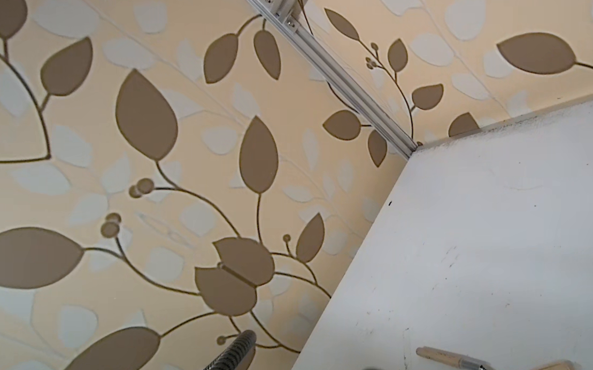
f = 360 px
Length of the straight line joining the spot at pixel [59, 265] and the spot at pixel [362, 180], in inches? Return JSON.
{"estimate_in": 23.5}
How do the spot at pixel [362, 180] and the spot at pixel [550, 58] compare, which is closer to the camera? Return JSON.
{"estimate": "spot at pixel [550, 58]"}
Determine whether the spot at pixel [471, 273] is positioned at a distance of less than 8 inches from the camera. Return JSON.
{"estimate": false}
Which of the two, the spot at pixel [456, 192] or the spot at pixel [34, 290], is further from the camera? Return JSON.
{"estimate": "spot at pixel [34, 290]"}
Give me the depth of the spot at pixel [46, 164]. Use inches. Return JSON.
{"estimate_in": 28.6}
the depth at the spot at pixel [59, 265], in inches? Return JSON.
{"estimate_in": 28.2}
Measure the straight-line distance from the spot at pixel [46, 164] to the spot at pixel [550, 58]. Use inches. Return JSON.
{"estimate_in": 32.6}
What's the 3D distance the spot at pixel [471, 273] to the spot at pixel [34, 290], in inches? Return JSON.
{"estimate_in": 27.7}
